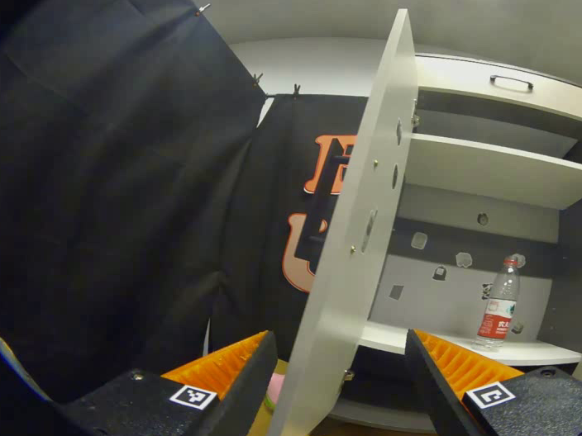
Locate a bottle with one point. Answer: x=500, y=304
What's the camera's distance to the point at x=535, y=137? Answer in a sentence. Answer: The estimated depth of the point at x=535, y=137 from the camera is 43.9 centimeters.
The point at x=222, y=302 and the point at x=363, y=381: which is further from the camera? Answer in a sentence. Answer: Out of the point at x=222, y=302 and the point at x=363, y=381, the one further from the camera is the point at x=222, y=302.
